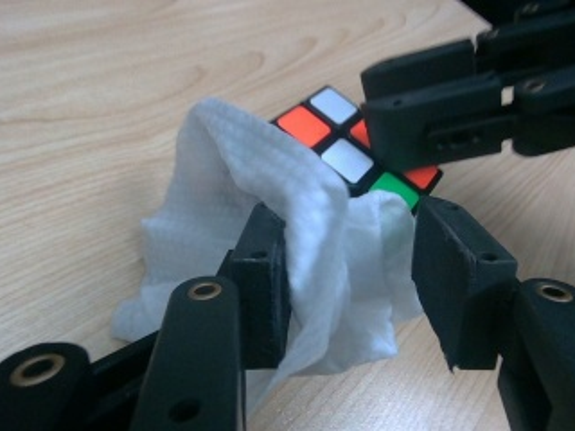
Quick one: depth of the point at [389, 69] (inches)? Round it. Just the number.
5

Who's closer to the camera, the crumpled white wipe at pixel [247, 171] or the point at [293, 61]?
crumpled white wipe at pixel [247, 171]

How far is the point at [108, 137] to the point at [442, 401] (inches)? Round it. Just the number.
7

Identify the one closer to the camera: the point at [442, 401] or the point at [132, 149].
point at [442, 401]

